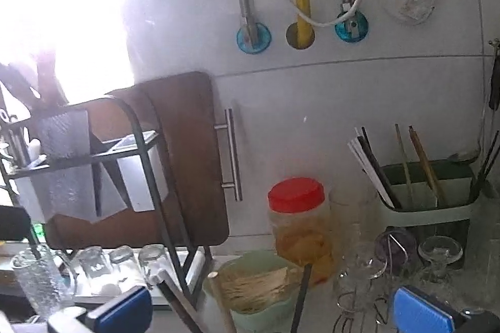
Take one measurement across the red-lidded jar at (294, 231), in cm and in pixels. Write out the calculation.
Physical size: about 9.4 cm
Endpoints: (273, 234), (330, 227)
Apparent size = sqrt((330 - 273)^2 + (234 - 227)^2) = 57 px
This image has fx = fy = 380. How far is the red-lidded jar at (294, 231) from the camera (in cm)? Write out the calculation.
Distance from the camera = focal length * physical size / apparent size = 380 * 9.4 / 57 = 62.7 cm
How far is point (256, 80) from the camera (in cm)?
59.7
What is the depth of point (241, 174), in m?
0.668
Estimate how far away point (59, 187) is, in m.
0.546
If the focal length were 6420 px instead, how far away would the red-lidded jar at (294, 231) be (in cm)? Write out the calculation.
Distance from the camera = focal length * physical size / apparent size = 6420 * 9.4 / 57 = 1058.7 cm
